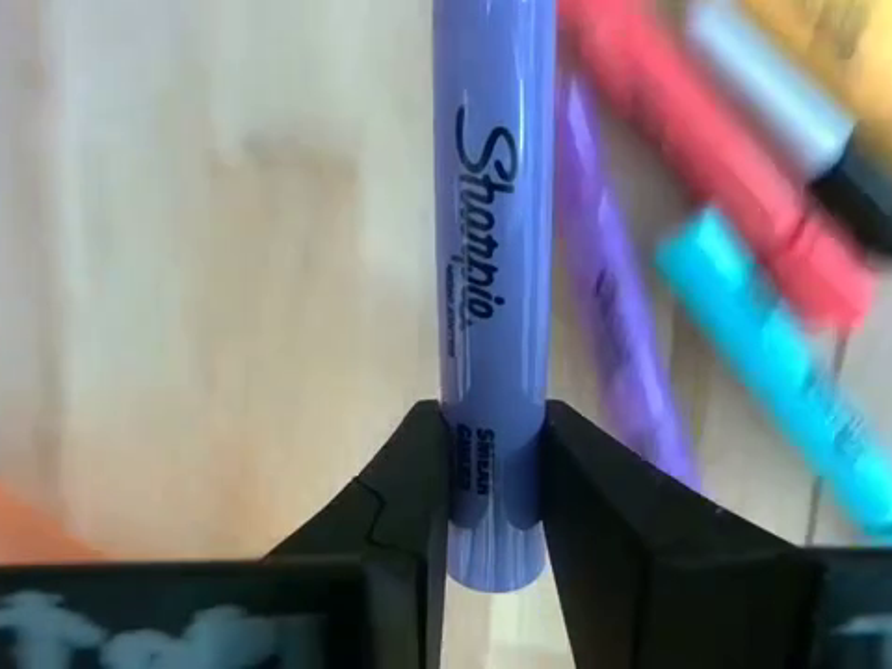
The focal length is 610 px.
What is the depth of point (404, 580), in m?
0.054
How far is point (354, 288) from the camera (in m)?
0.169
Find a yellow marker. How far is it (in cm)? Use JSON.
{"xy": [887, 49], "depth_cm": 13.7}
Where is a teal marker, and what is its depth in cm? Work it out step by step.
Location: (718, 281)
Endpoints: (771, 417), (828, 376)
Apparent size = sqrt((828 - 771)**2 + (417 - 376)**2) = 70 px
Actual size ~ 1.8 cm
Distance from the camera = focal length * actual size / apparent size = 610 * 1.8 / 70 = 15.7 cm
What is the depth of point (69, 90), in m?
0.167
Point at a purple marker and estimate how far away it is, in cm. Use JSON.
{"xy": [495, 34], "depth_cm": 7.7}
